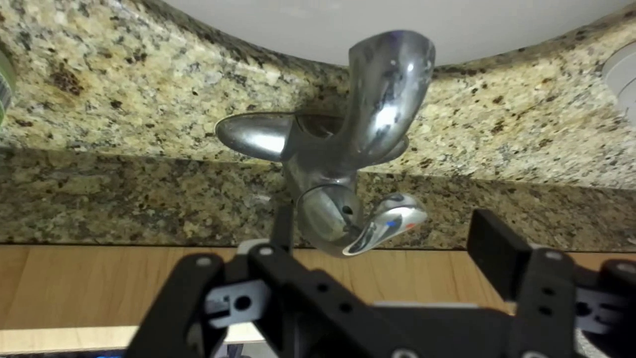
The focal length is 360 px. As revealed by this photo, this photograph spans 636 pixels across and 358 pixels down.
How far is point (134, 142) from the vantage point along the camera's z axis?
0.29 metres

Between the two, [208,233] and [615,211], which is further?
[615,211]

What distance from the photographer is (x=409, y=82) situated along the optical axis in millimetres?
165

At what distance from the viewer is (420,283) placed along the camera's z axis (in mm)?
311

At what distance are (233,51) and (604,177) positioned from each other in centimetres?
42.0

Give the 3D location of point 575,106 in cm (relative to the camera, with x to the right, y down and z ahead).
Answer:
(21.2, -6.1, 30.0)

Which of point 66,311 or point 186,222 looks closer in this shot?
point 66,311

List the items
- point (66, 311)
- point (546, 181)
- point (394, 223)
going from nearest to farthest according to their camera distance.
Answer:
point (394, 223) → point (66, 311) → point (546, 181)

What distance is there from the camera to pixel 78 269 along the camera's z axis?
249 millimetres

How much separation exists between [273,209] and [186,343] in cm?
22.6

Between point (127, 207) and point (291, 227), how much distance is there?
7.72 inches

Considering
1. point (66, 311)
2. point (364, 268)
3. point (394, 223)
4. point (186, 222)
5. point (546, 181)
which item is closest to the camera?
point (394, 223)

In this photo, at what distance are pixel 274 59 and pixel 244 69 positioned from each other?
0.02 metres

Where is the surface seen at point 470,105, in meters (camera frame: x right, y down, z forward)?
(0.121, -0.059, 0.289)

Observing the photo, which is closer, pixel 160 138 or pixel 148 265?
pixel 148 265

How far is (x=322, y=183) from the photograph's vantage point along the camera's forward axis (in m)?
0.25

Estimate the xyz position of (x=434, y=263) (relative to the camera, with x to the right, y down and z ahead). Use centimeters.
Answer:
(10.4, 7.4, 32.5)

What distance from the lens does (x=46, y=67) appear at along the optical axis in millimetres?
225

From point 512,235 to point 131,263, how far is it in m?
0.24

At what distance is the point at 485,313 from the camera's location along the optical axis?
0.310 ft

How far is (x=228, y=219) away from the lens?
11.49 inches

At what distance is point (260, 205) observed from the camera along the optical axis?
12.01 inches

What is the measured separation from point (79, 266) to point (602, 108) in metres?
0.42
